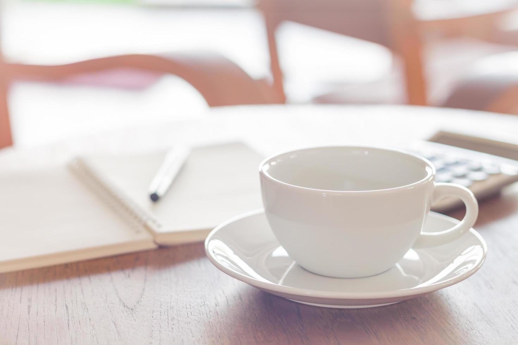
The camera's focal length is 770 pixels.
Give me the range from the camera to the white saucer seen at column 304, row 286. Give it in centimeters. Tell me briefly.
Roughly 40.8 cm from the viewpoint.
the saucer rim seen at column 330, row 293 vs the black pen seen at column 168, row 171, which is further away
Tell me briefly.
the black pen
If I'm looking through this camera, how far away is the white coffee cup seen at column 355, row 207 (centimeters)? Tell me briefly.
Roughly 39.4 cm from the viewpoint.
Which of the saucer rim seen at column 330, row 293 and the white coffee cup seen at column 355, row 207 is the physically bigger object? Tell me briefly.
It'd be the saucer rim.
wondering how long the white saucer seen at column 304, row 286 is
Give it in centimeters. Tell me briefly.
It measures roughly 14.7 cm.
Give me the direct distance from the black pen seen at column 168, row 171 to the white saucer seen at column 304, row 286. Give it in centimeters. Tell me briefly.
roughly 23.5 cm
